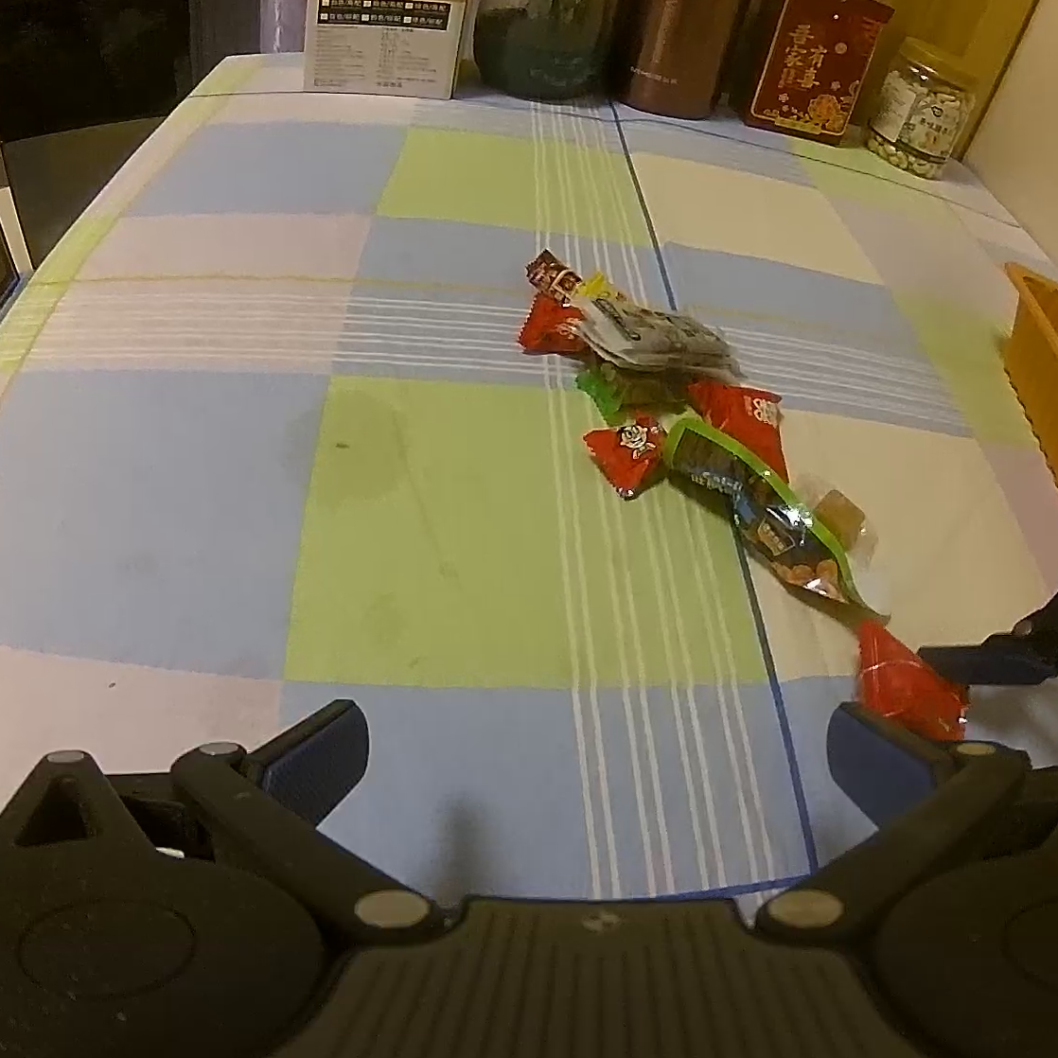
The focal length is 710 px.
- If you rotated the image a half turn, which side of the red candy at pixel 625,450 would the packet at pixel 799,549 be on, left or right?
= left
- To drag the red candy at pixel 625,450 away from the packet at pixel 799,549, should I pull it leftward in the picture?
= yes
